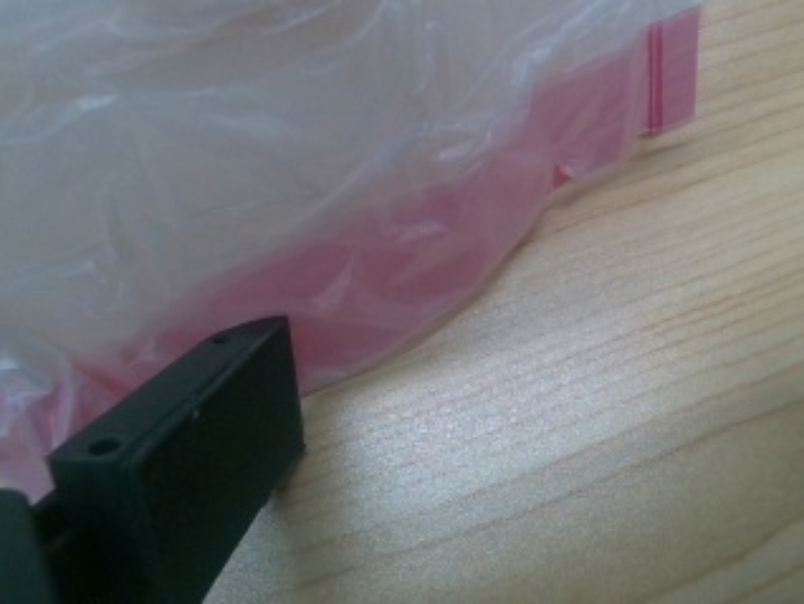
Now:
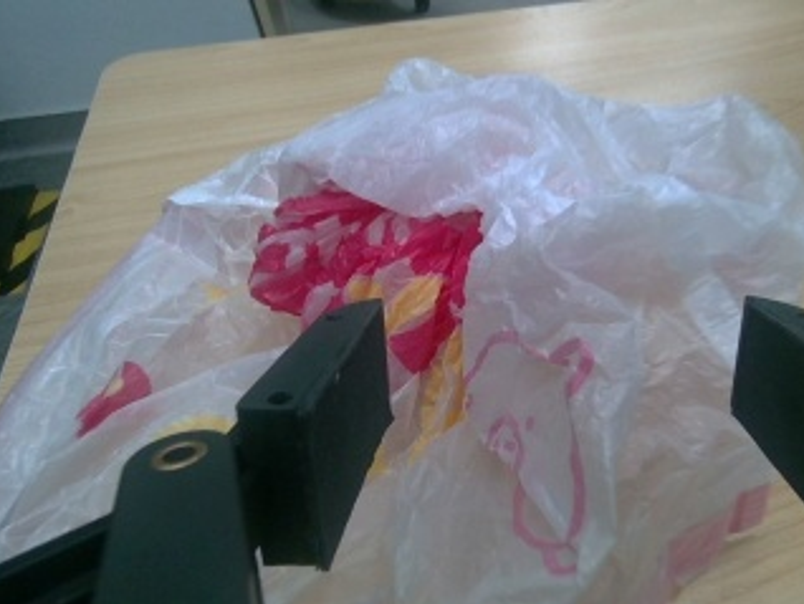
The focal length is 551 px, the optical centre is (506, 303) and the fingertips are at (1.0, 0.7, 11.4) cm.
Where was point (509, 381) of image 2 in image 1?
out of view
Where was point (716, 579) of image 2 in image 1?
[628, 184]
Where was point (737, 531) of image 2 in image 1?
[658, 130]
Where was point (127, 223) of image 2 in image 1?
out of view
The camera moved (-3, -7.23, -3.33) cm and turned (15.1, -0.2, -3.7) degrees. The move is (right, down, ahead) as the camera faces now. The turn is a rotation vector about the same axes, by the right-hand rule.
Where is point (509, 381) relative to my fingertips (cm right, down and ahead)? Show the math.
In image 1: out of view, so can't triangulate
Depth by eye: about 11.7 cm
Right of the camera = (x - centre x) * depth / focal length = (509 - 506) * 11.7 / 551 = 0.1 cm
Down from the camera = (y - centre y) * depth / focal length = (381 - 303) * 11.7 / 551 = 1.7 cm
From the fingertips = (right, down, depth) - fingertips = (0.1, 1.7, 11.7) - (1.0, 0.7, 11.4) = (-0.9, 1.0, 0.3) cm
Between the fingers? yes
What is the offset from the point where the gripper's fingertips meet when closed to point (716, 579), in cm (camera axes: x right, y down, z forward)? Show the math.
In image 1: (628, 184)
Lens distortion: small
With the camera's turn undone = (628, 184) rotated by (-15.1, 0.2, 3.7) degrees = (630, 339)
Disparity in y = 339 - 579 = -240 px
Pixels from centre = 339 - 303 = 36 px
Depth = (focal length * move down - pixels from centre * move ahead) / disparity = (551 * (-7.23) - 36 * (-3.33)) / (-240) = (-3983.73 - (-119.88)) / (-240) = -3863.85 / (-240) = 16.1 cm
Right of the camera = (x - centre x) * depth / focal length = (716 - 506) * 16.1 / 551 = 6.1 cm
Down from the camera = (y - centre y) * depth / focal length = (579 - 303) * 16.1 / 551 = 8.1 cm
From the fingertips = (right, down, depth) - fingertips = (6.1, 8.1, 16.1) - (1.0, 0.7, 11.4) = (5.1, 7.4, 4.7) cm
Between the fingers? no
